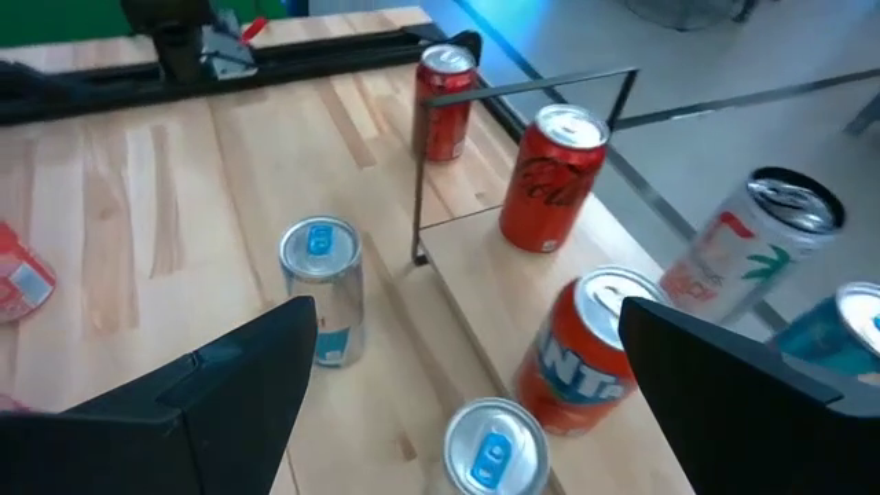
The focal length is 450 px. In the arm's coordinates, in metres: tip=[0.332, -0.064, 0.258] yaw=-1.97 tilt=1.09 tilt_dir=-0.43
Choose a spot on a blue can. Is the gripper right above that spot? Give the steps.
Blue can: at (842, 330)
Spot straight below the gripper: (441, 472)
Error right in the image ≈ 0.207 m
Error up in the image ≈ 0.061 m
Image right, in the arm's axes = (cos(yaw), sin(yaw)) = (cos(-1.97), sin(-1.97)) = (-0.389, -0.921)
Image up, in the arm's axes = (-sin(yaw), cos(yaw)) = (0.921, -0.389)
Move = error right * image right + error up * image up = 0.207 * (-0.389, -0.921) + 0.061 * (0.921, -0.389) = (-0.024, -0.214) m
Target = tip + move = (0.332, -0.064) + (-0.024, -0.214) = (0.308, -0.278) m
Length of the move = sqrt((-0.024)^2 + (-0.214)^2) = 0.215 m
Lined up (within 0.02 m)? 0.215 >= 0.02, so no
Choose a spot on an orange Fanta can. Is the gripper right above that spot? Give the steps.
Orange Fanta can: at (598, 352)
Spot straight below the gripper: (441, 472)
Error right in the image ≈ 0.079 m
Error up in the image ≈ 0.051 m
Image right, in the arm's axes = (cos(yaw), sin(yaw)) = (cos(-1.97), sin(-1.97)) = (-0.389, -0.921)
Image up, in the arm's axes = (-sin(yaw), cos(yaw)) = (0.921, -0.389)
Move = error right * image right + error up * image up = 0.079 * (-0.389, -0.921) + 0.051 * (0.921, -0.389) = (0.016, -0.093) m
Target = tip + move = (0.332, -0.064) + (0.016, -0.093) = (0.348, -0.157) m
Length of the move = sqrt(0.016^2 + (-0.093)^2) = 0.094 m
Lined up (within 0.02 m)? 0.094 >= 0.02, so no
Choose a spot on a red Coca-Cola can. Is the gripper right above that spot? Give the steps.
Red Coca-Cola can: at (550, 180)
Spot straight below the gripper: (441, 472)
Error right in the image ≈ 0.082 m
Error up in the image ≈ 0.201 m
Image right, in the arm's axes = (cos(yaw), sin(yaw)) = (cos(-1.97), sin(-1.97)) = (-0.389, -0.921)
Image up, in the arm's axes = (-sin(yaw), cos(yaw)) = (0.921, -0.389)
Move = error right * image right + error up * image up = 0.082 * (-0.389, -0.921) + 0.201 * (0.921, -0.389) = (0.153, -0.154) m
Target = tip + move = (0.332, -0.064) + (0.153, -0.154) = (0.485, -0.218) m
Length of the move = sqrt(0.153^2 + (-0.154)^2) = 0.217 m
Lined up (within 0.02 m)? 0.217 >= 0.02, so no
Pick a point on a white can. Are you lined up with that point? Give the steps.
White can: at (750, 245)
Spot straight below the gripper: (441, 472)
Error right in the image ≈ 0.178 m
Error up in the image ≈ 0.113 m
Image right, in the arm's axes = (cos(yaw), sin(yaw)) = (cos(-1.97), sin(-1.97)) = (-0.389, -0.921)
Image up, in the arm's axes = (-sin(yaw), cos(yaw)) = (0.921, -0.389)
Move = error right * image right + error up * image up = 0.178 * (-0.389, -0.921) + 0.113 * (0.921, -0.389) = (0.035, -0.208) m
Target = tip + move = (0.332, -0.064) + (0.035, -0.208) = (0.367, -0.272) m
Length of the move = sqrt(0.035^2 + (-0.208)^2) = 0.211 m
Lined up (within 0.02 m)? 0.211 >= 0.02, so no
